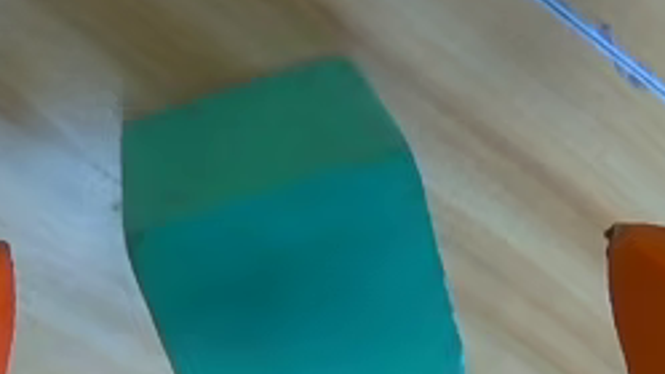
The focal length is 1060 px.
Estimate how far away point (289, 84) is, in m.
0.168
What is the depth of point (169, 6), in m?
0.167
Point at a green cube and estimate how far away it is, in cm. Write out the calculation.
Location: (287, 252)
Edges: (145, 296), (429, 209)
Apparent size = √((429 - 145)² + (296 - 209)²) = 297 px
True size ≈ 4.0 cm
Depth = focal length × true size / apparent size = 1060 × 4.0 / 297 = 14.3 cm
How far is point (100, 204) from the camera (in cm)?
18.1
